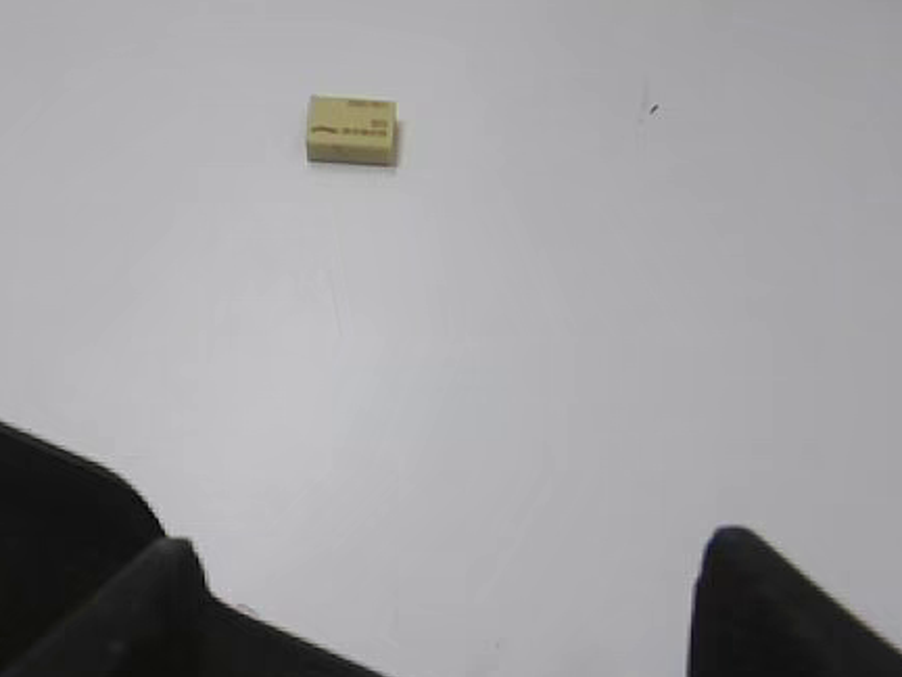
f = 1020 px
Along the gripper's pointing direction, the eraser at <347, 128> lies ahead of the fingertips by 27.5 centimetres.
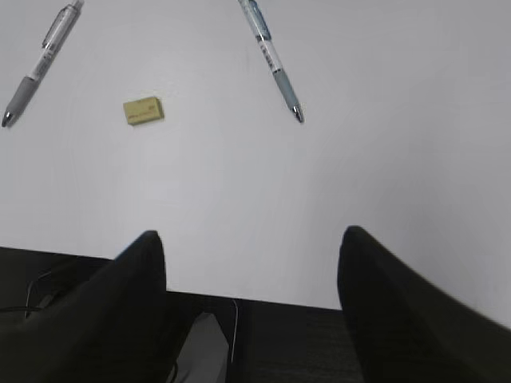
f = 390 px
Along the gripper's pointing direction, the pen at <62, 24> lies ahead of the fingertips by 31.3 centimetres.
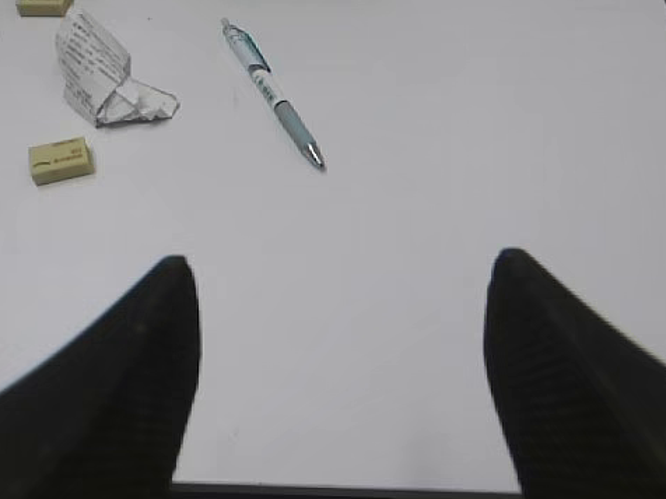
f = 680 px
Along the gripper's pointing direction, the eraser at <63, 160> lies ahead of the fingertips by 26.9 centimetres.
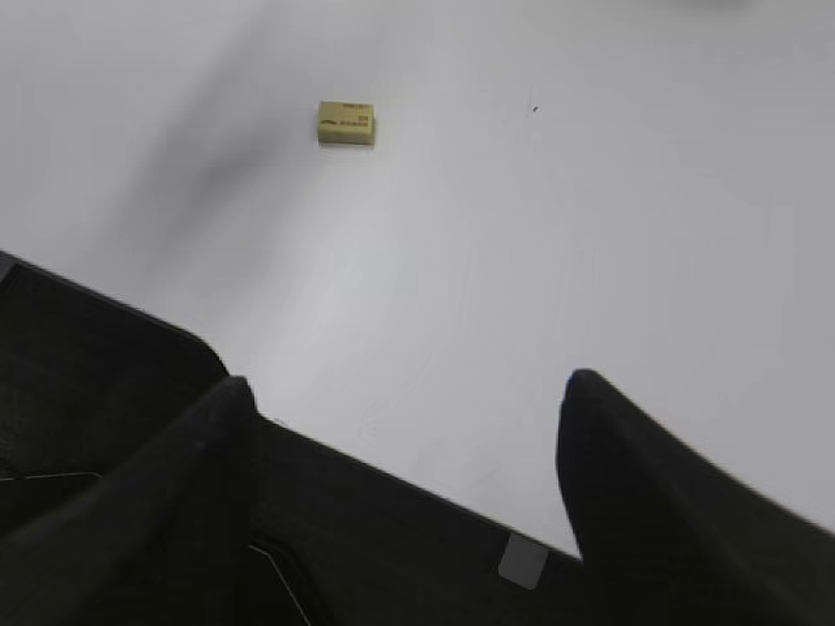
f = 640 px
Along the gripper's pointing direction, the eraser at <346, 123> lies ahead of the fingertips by 27.4 centimetres.
